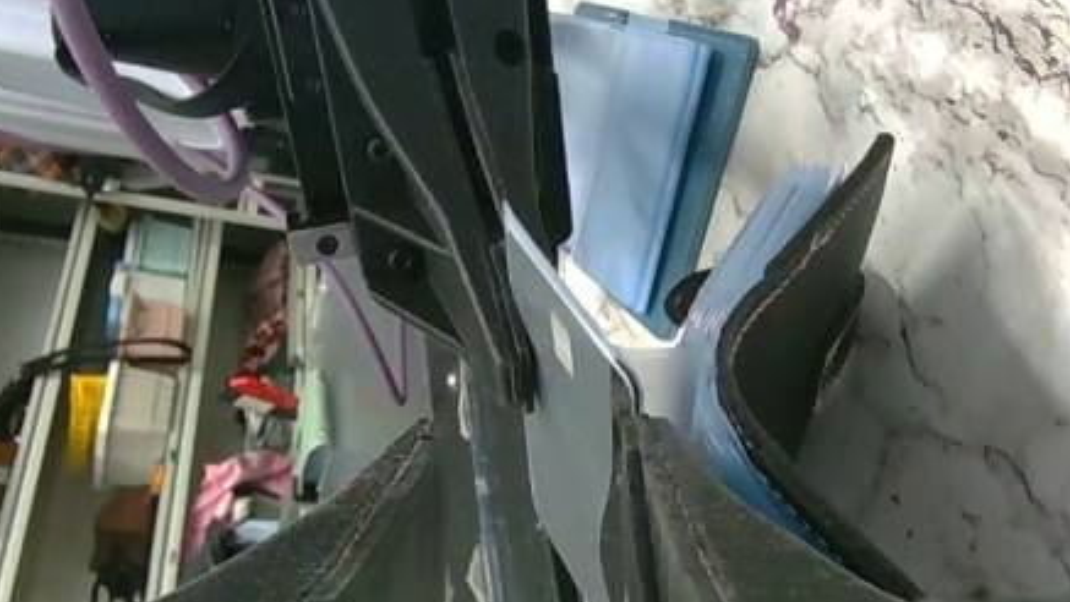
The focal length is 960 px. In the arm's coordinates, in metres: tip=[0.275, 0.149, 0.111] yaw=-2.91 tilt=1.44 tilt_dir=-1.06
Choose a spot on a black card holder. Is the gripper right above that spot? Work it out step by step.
Black card holder: pixel (784, 343)
Where the gripper would land: (1019, 492)
Error right in the image ≈ 0.006 m, after correcting for the viewing angle (in raw pixels, the point is left of the landing spot)
Error up in the image ≈ 0.021 m
Image right, in the arm's axes = (cos(yaw), sin(yaw)) = (cos(-2.91), sin(-2.91)) = (-0.973, -0.230)
Image up, in the arm's axes = (-sin(yaw), cos(yaw)) = (0.230, -0.973)
Move = error right × image right + error up × image up = 0.006 × (-0.973, -0.230) + 0.021 × (0.230, -0.973) = (-0.001, -0.022) m
New position = tip + move = (0.275, 0.149) + (-0.001, -0.022) = (0.274, 0.127) m
Distance to move = √((-0.001)² + (-0.022)²) = 0.022 m
Lined up (within 0.02 m)? 0.022 ≥ 0.02, so no
